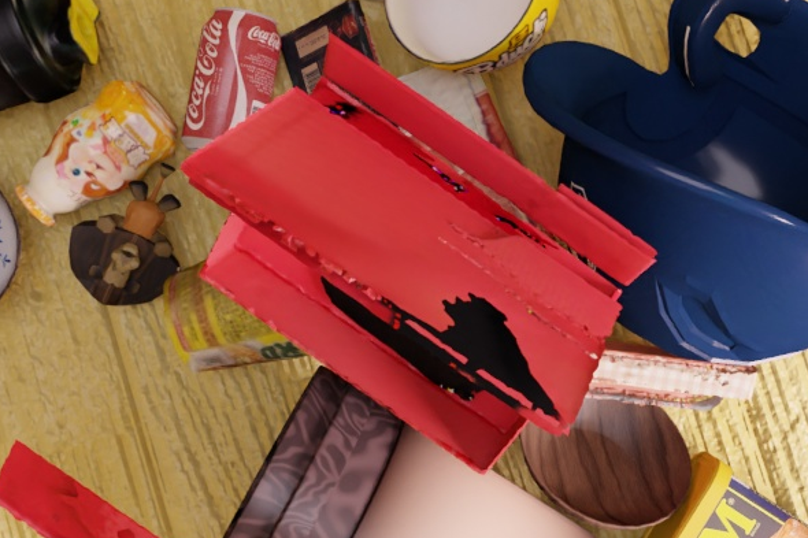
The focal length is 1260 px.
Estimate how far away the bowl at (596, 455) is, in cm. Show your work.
Edges: (523, 458), (691, 458)
Real size ≈ 11.0 cm
Size in the image = 691 − 523 = 168 px
Distance = focal length × real size ÷ size in the image = 1260 × 11.0 ÷ 168 = 82.5 cm
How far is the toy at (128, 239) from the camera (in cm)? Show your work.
Edges: (132, 181), (131, 305)
Real size ≈ 8.3 cm
Size in the image = √((132 − 131)² + (305 − 181)²) = 124 px
Distance = focal length × real size ÷ size in the image = 1260 × 8.3 ÷ 124 = 84.3 cm
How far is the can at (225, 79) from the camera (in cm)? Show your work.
Edges: (222, 8), (194, 151)
Real size ≈ 9.9 cm
Size in the image = √((222 − 194)² + (151 − 8)²) = 146 px
Distance = focal length × real size ÷ size in the image = 1260 × 9.9 ÷ 146 = 85.4 cm
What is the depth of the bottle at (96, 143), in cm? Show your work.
Edges: (25, 208), (160, 102)
Real size ≈ 11.4 cm
Size in the image = √((160 − 25)² + (208 − 102)²) = 172 px
Distance = focal length × real size ÷ size in the image = 1260 × 11.4 ÷ 172 = 83.5 cm
